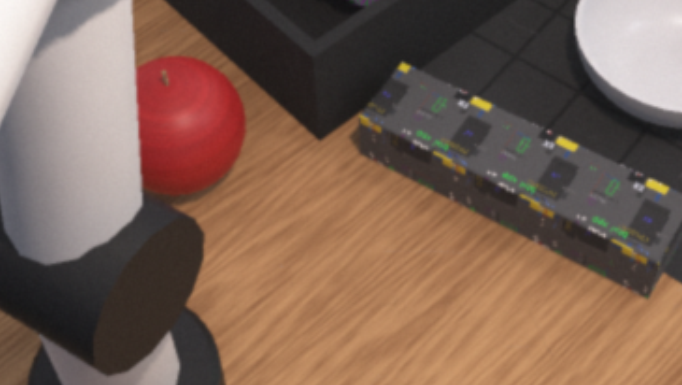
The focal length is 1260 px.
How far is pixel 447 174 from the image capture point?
690 millimetres

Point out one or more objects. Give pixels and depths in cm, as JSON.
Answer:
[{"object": "box", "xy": [525, 178], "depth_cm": 67.0}]

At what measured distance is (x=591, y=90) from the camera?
74.8cm

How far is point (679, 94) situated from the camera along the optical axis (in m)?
0.739

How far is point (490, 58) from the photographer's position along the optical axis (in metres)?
0.765

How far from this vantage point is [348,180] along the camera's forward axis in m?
0.718
